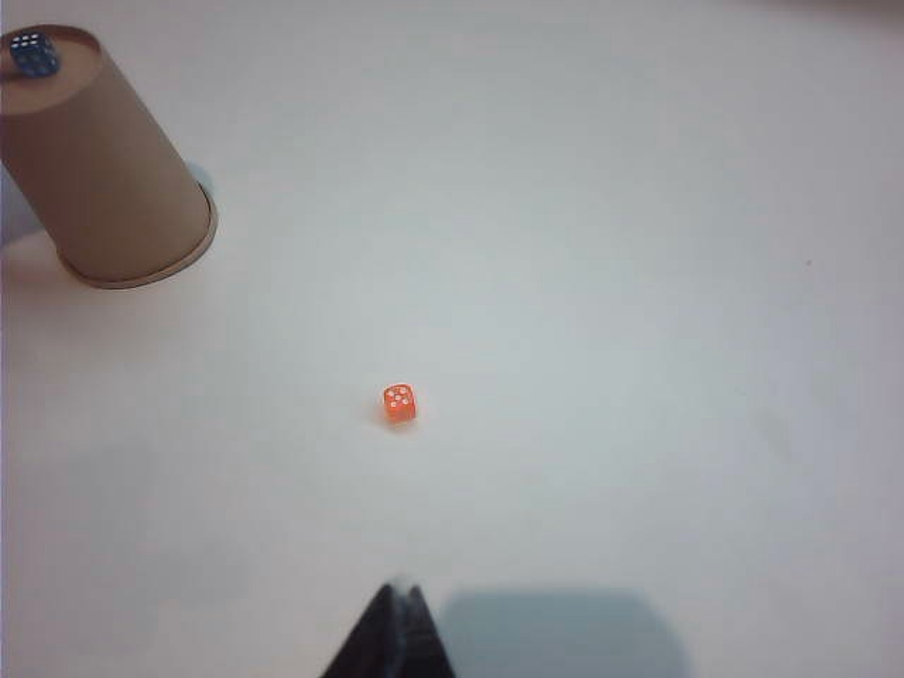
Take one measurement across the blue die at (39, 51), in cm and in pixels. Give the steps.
True span ≈ 1.4 cm
Edges: (17, 63), (52, 45)
Span in pixels = sqrt((52 - 17)^2 + (63 - 45)^2) = 39 px
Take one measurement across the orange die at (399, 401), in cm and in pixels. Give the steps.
True span ≈ 1.5 cm
Edges: (396, 384), (402, 419)
Span in pixels = sqrt((402 - 396)^2 + (419 - 384)^2) = 36 px
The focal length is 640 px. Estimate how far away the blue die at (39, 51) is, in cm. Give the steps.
Distance = focal length * true span / span in pixels = 640 * 1.4 / 39 = 23.0 cm
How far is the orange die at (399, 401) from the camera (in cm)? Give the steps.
Distance = focal length * true span / span in pixels = 640 * 1.5 / 36 = 26.7 cm
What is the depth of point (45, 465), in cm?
26.1
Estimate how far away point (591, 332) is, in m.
0.292
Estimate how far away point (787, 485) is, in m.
0.256
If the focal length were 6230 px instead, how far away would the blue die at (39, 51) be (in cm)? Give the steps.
Distance = focal length * true span / span in pixels = 6230 * 1.4 / 39 = 223.6 cm
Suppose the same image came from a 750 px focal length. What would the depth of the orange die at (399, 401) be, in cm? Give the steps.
Distance = focal length * true span / span in pixels = 750 * 1.5 / 36 = 31.2 cm
